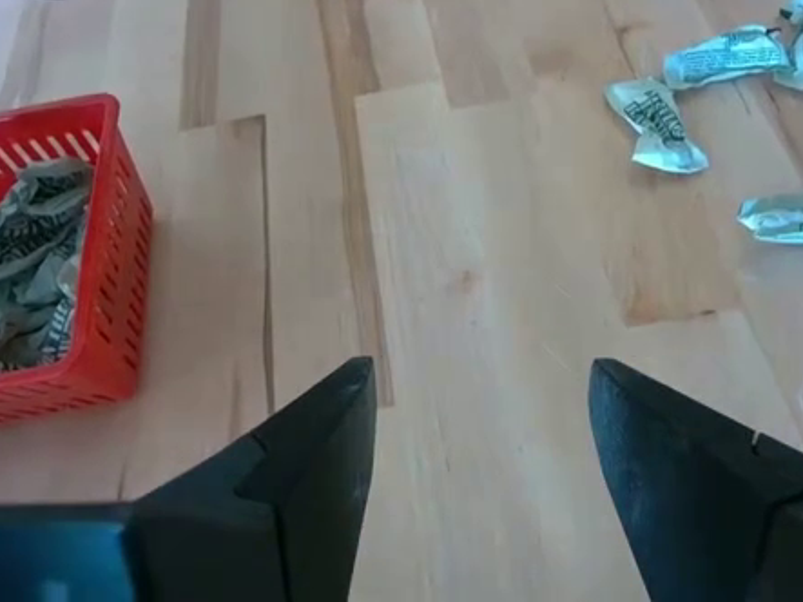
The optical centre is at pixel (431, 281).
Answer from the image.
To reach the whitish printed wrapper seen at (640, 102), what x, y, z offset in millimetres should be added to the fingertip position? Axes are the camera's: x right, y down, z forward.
(82, -97, 146)
